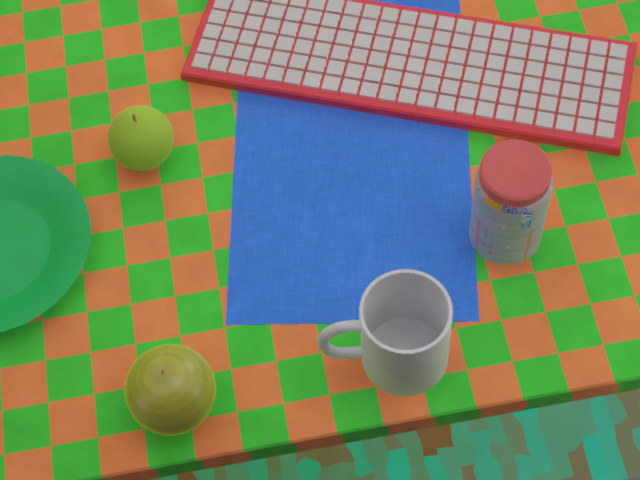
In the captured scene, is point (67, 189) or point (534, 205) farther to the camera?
point (67, 189)

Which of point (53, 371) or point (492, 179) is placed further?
point (53, 371)

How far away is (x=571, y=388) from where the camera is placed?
40.10 inches

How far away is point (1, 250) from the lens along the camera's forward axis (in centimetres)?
110.9

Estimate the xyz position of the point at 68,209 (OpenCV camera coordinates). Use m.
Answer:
(-0.235, -0.029, 1.116)

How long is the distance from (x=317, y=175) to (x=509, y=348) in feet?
0.813

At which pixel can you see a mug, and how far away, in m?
(400, 324), 1.051 m

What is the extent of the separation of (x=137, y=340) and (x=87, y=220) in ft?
0.415

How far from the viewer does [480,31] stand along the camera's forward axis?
1.187 metres

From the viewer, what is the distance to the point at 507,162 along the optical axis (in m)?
0.994

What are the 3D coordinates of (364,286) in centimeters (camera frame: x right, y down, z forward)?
(4.0, 4.2, 107.5)

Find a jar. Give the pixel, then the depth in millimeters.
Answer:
(510, 201), 981 millimeters

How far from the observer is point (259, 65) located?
1.181m

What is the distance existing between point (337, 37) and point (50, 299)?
384 mm

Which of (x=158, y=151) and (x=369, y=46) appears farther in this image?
(x=369, y=46)

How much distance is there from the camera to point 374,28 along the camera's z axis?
1196 mm

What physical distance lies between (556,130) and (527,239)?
0.477ft

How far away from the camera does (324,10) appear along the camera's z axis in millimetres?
1214

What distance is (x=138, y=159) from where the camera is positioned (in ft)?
3.642
